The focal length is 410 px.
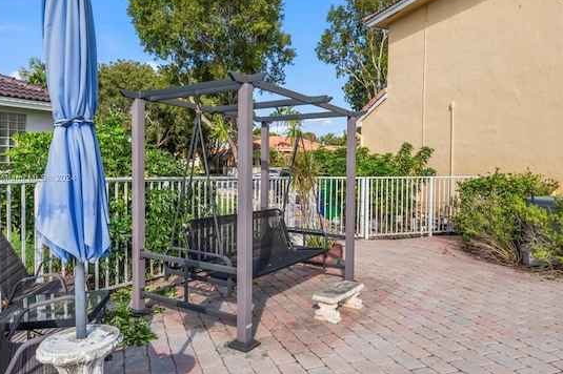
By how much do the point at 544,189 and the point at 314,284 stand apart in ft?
18.6

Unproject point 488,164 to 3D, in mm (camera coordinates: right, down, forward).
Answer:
(5163, -567, 10186)

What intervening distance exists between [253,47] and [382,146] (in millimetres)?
10270

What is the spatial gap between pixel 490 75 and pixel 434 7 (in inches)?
119

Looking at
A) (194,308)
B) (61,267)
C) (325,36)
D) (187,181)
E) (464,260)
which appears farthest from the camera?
(325,36)

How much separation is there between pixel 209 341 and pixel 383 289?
2584 mm

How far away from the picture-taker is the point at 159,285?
5.30 meters

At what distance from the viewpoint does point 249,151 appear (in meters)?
3.52

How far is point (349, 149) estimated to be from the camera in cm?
535

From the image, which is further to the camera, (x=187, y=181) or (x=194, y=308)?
(x=187, y=181)

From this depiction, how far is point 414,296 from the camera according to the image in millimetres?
5064

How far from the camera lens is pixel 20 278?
367 cm

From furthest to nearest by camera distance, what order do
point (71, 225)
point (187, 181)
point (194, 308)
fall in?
point (187, 181) > point (194, 308) > point (71, 225)

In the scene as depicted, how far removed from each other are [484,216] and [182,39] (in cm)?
1721

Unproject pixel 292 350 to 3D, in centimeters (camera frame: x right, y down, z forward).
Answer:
(9, 140, 352)

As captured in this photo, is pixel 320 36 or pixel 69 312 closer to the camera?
pixel 69 312

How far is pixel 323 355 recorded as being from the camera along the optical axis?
3.43m

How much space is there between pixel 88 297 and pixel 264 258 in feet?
6.83

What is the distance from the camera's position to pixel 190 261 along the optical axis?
13.2ft

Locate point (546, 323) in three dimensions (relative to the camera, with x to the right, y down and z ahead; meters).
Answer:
(2.70, 1.39, 4.21)

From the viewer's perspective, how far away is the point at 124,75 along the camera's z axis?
3016 centimetres

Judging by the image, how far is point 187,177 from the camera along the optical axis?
613cm

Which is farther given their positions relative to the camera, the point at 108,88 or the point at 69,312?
the point at 108,88
